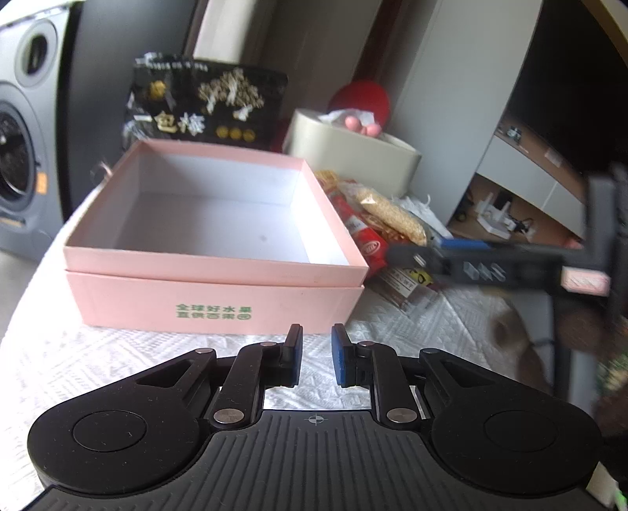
Locate a black pouch and estimate the distance from the camera (centimeters).
x=208, y=107, 36.5 centimeters
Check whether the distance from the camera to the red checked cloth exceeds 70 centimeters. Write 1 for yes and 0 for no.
not found
How far is the cream tub from me, looking through this camera?
45.7 centimeters
distance from camera to the spot at x=125, y=372?
14.6 centimeters
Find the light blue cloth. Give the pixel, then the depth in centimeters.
can't see any light blue cloth
Locate the white patterned cloth and estimate the distance from the camera (centimeters).
x=451, y=321, 28.8 centimeters
what is distance of the spot at x=154, y=131 to the camera
35.0 centimeters
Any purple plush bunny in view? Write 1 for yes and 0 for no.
0
